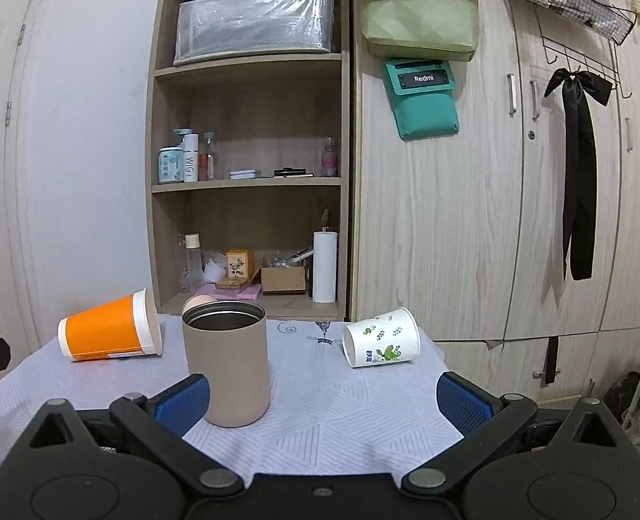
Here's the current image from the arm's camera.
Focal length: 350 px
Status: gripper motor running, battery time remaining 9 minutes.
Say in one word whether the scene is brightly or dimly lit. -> Brightly
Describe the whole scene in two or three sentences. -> A black gripper with blue pads reaches toward a table covered with a pale cloth, where a beige tumbler stands between two paper cups lying on their sides, one orange and one white with a plant print. Behind the table, open wooden shelves hold bottles, small boxes and other household items. To the right are light wood-grain cabinets with a green pouch and a black ribbon bow hanging in front of them.
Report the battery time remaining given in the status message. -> 9 minutes
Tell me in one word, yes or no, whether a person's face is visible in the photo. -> No
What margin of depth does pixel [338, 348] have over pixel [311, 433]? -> 17.5 cm
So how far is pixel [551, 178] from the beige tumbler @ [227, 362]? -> 80.9 cm
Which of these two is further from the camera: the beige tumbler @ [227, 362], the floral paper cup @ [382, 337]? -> the floral paper cup
